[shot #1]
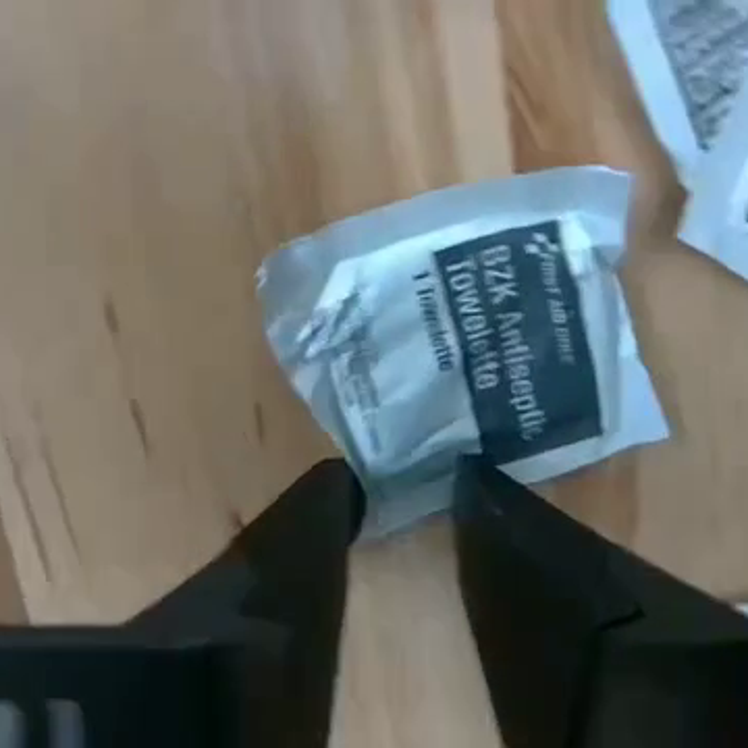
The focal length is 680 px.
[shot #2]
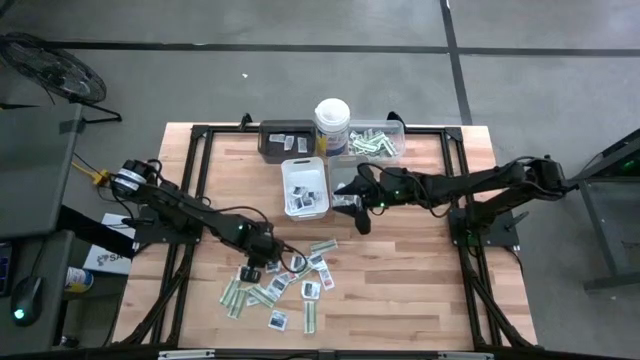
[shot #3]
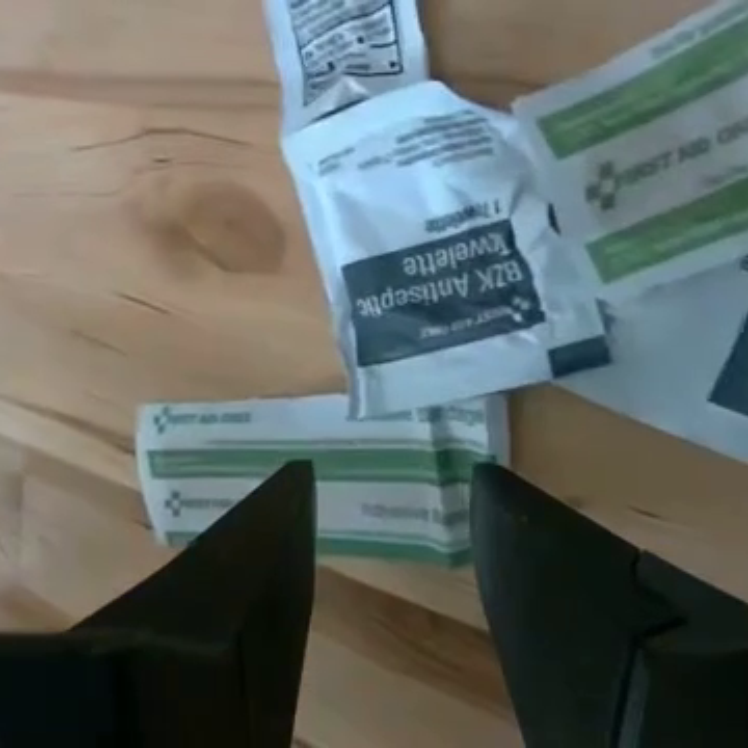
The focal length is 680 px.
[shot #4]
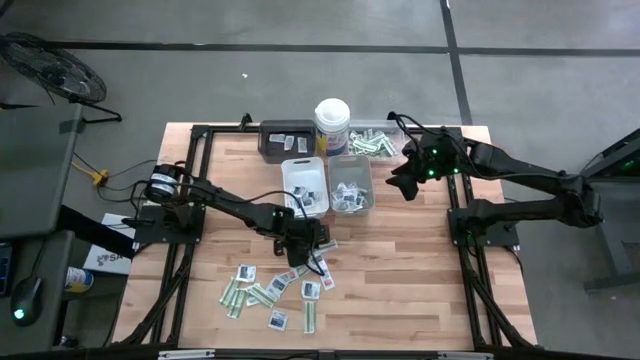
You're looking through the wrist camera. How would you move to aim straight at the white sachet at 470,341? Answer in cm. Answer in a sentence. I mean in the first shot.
I'd say 0.7 cm to the right and 2.9 cm up.
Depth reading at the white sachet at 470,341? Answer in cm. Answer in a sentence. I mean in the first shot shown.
I'd say 9.2 cm.
